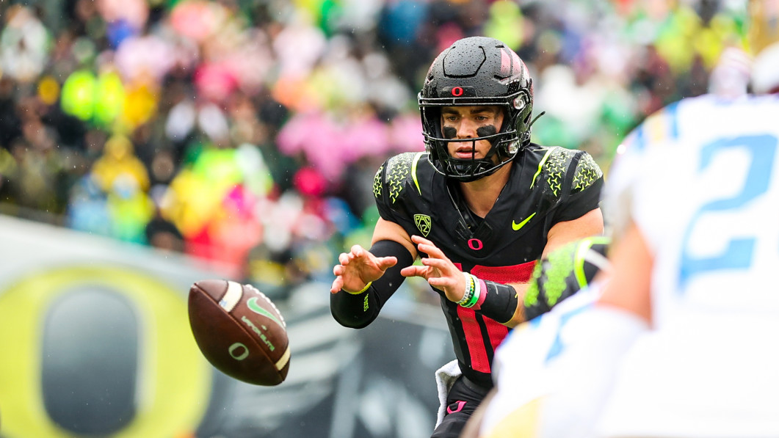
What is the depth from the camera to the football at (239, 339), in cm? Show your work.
Edge pixels: (239, 282), (239, 380)
Actual size across the line of sight ≈ 19.5 cm
Size in the image = 380 - 282 = 98 px
Focal length ≈ 7010 px
Distance from the camera = focal length * actual size / size in the image = 7010 * 19.5 / 98 = 1394.8 cm
